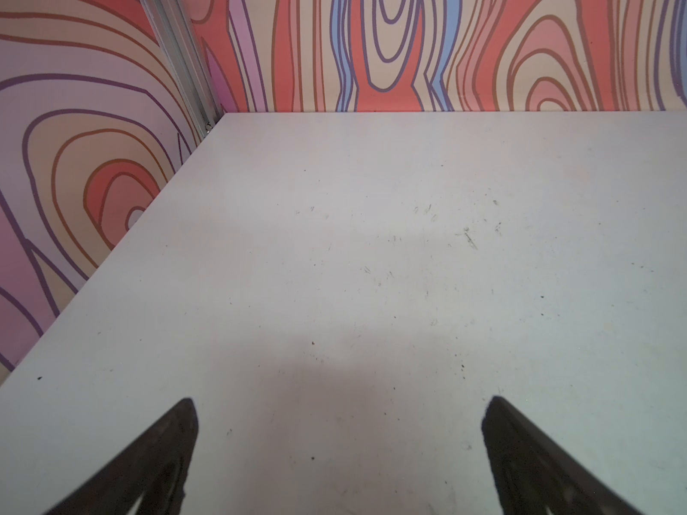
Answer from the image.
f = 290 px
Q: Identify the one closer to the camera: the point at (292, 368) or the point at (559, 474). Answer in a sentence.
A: The point at (559, 474) sits closer.
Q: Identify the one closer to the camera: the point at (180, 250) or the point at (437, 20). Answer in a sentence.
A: The point at (180, 250) sits closer.
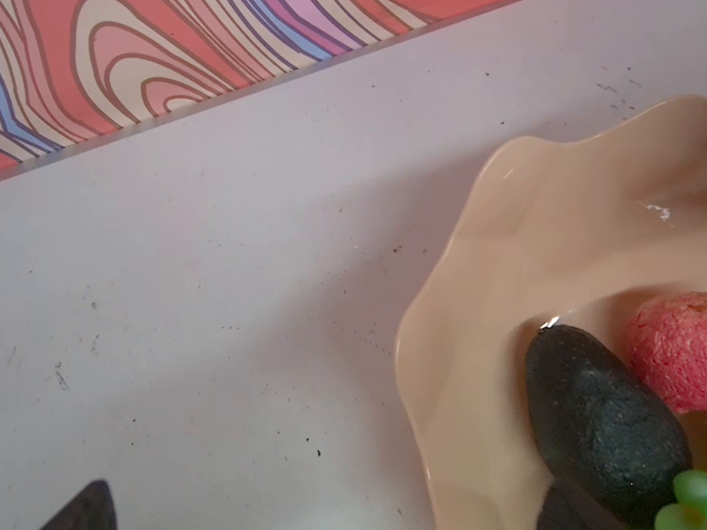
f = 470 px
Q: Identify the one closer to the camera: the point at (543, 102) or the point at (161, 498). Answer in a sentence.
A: The point at (161, 498) sits closer.
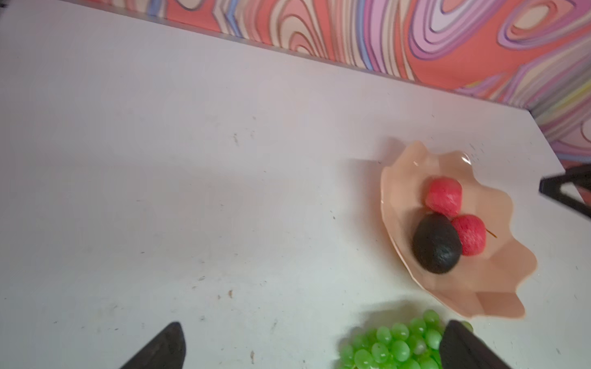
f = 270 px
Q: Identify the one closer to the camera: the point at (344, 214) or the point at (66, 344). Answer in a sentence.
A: The point at (66, 344) sits closer.
